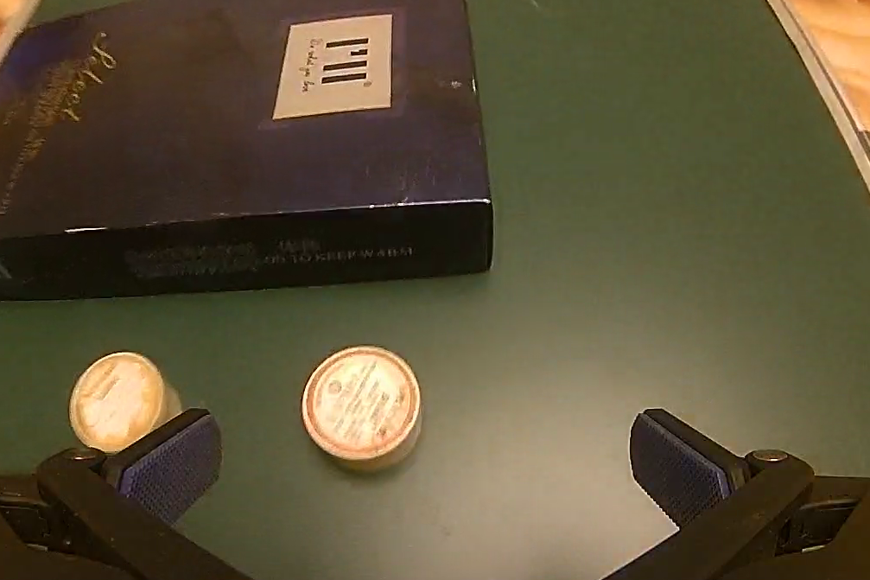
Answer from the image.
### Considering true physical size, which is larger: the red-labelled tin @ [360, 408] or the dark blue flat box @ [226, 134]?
the dark blue flat box

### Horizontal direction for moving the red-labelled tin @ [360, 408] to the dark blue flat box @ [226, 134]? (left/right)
left

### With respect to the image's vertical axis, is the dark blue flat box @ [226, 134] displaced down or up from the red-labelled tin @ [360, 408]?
up

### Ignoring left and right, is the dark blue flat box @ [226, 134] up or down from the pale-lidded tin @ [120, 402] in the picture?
up

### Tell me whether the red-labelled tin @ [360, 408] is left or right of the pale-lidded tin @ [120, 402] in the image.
right

